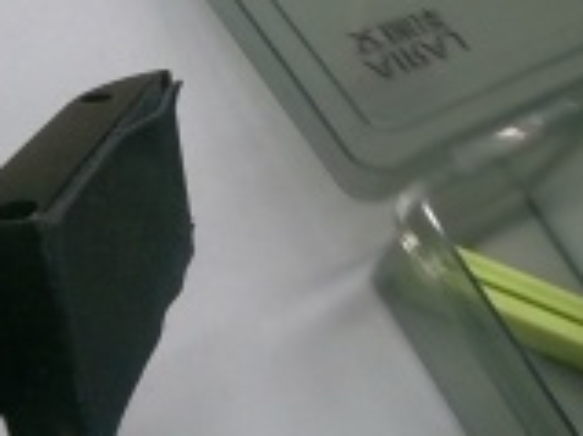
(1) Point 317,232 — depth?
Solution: Point 317,232 sits 7 inches from the camera.
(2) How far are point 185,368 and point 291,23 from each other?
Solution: The distance of point 185,368 from point 291,23 is about 3 inches.
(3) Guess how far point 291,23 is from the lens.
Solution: The image puts point 291,23 at a depth of 8 inches.
